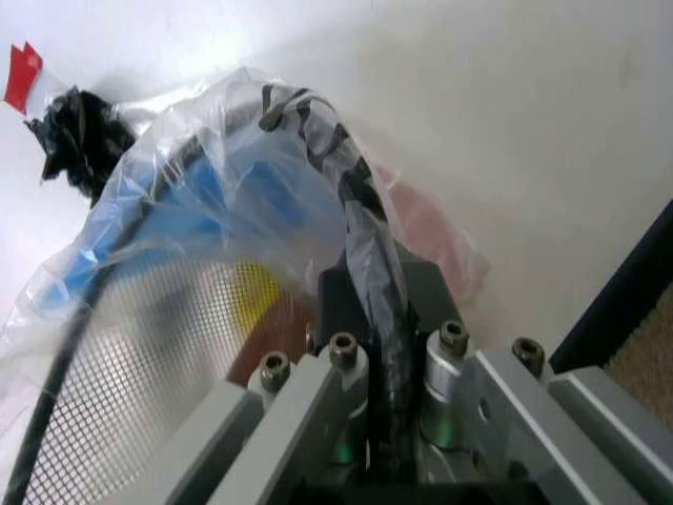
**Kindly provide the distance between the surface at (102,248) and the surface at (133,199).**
Estimated: 28 mm.

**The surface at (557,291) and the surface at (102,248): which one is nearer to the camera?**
The surface at (102,248) is nearer.

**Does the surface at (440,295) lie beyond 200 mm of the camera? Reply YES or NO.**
NO

